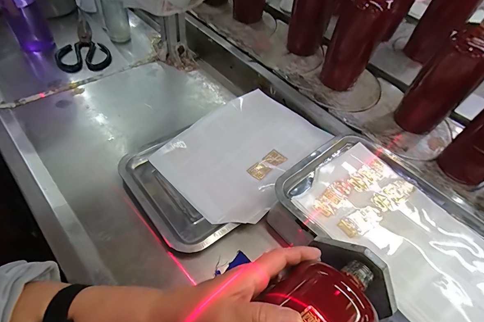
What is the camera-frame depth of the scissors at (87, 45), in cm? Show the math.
Edges: (77, 22), (110, 64)
Actual size parallel to the image plane ≈ 12.0 cm
Size in the image = √((110 − 77)² + (64 − 22)²) = 53 px
Focal length ≈ 270 px
Depth = focal length × actual size ÷ size in the image = 270 × 12.0 ÷ 53 = 61.1 cm
